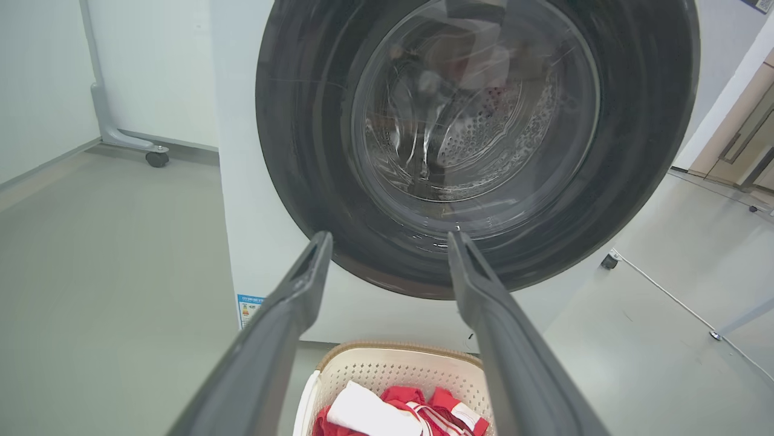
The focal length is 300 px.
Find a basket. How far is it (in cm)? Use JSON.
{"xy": [380, 365], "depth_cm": 51.1}
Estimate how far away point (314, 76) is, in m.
0.30
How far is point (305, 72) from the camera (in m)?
0.29
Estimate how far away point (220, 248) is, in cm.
74.7
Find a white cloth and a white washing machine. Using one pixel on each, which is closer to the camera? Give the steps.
White cloth: pixel (358, 412), depth ≈ 42.6 cm
White washing machine: pixel (479, 117), depth ≈ 37.9 cm
Compare the depths: 37.9 < 42.6
Closer to the camera: white washing machine
